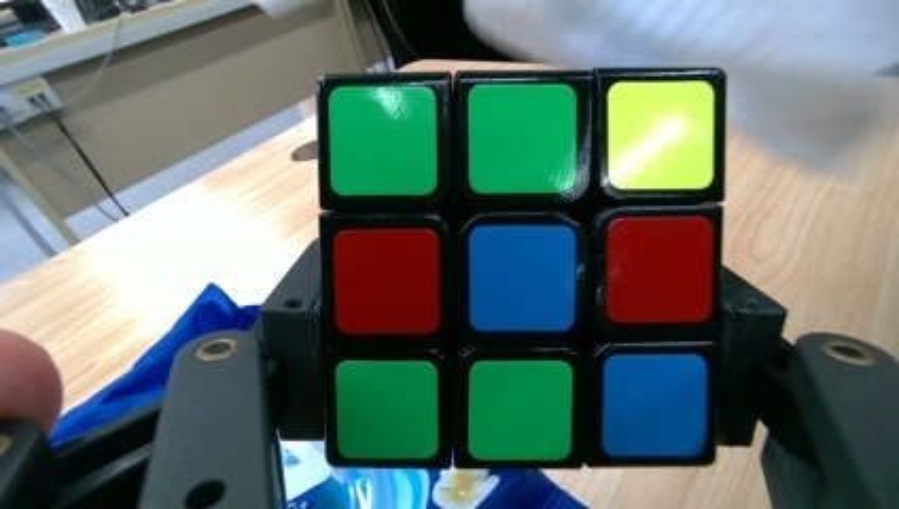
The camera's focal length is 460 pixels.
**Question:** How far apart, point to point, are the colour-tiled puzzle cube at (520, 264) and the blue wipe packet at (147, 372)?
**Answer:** roughly 21.5 centimetres

